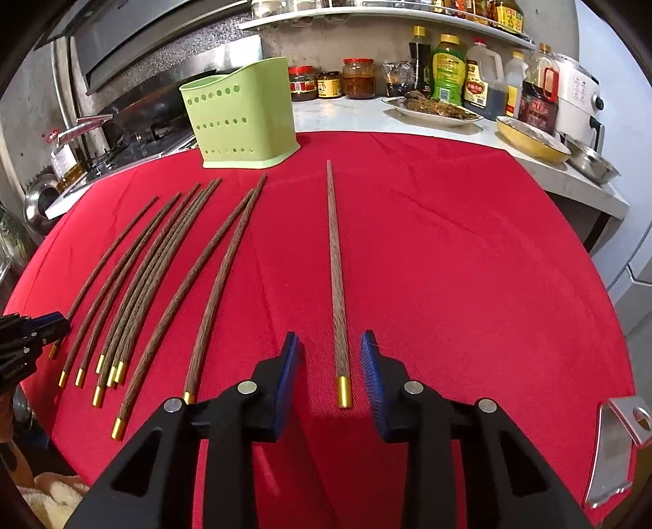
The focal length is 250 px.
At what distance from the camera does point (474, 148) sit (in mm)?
304

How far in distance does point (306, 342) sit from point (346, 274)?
5.3 centimetres

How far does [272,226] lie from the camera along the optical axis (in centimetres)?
20.4

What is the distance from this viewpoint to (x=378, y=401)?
0.075 meters

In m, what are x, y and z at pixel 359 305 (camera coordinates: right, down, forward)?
(0.018, 0.016, 0.149)

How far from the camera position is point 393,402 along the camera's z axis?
2.80 inches

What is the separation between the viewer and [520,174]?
253 millimetres

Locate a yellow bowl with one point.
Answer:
(529, 140)

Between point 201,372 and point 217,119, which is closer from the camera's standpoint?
point 201,372

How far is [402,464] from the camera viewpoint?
90mm

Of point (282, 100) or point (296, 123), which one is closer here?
point (282, 100)

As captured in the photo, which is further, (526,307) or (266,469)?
(526,307)

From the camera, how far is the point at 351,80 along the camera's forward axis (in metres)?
0.535

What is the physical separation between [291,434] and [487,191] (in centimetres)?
28.4

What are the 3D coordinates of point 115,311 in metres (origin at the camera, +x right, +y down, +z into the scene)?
(-0.185, 0.029, 0.158)

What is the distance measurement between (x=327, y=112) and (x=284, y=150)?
290 millimetres

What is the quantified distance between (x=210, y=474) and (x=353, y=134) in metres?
0.407

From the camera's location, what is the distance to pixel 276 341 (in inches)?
5.41
